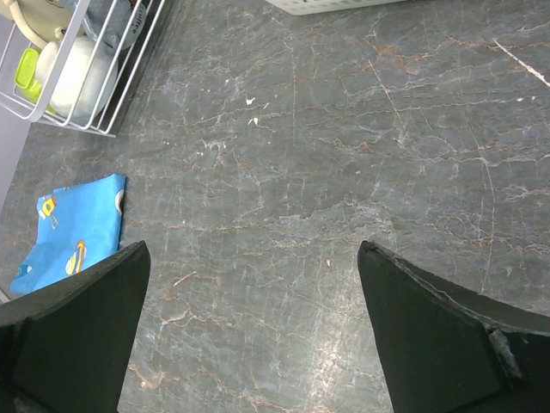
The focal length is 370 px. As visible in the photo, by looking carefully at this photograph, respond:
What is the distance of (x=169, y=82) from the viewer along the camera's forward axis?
45.4 centimetres

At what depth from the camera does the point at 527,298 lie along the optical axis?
0.22 meters

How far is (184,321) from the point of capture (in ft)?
1.18

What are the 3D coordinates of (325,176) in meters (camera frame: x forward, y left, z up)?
(0.312, -0.041, 0.025)

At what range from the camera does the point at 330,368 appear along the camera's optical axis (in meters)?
0.28

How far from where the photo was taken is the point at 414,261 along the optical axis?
0.26 metres

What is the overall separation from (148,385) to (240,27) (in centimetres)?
38.9

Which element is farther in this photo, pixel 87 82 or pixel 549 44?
pixel 87 82

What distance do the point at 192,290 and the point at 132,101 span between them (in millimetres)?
280

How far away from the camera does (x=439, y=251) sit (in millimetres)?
254

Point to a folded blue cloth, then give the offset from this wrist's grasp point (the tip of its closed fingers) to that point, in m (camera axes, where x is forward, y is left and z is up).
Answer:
[79,228], offset (0.318, 0.244, -0.011)

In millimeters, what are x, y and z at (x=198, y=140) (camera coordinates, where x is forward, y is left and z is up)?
(403, 84, 72)

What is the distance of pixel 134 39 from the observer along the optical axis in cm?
45.3

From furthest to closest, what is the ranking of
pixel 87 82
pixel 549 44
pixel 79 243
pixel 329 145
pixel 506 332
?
pixel 79 243
pixel 87 82
pixel 329 145
pixel 549 44
pixel 506 332

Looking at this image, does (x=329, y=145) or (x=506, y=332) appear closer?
(x=506, y=332)

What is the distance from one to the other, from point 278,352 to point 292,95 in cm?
22.7

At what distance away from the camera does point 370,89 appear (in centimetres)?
30.8

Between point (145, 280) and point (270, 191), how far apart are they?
205 mm
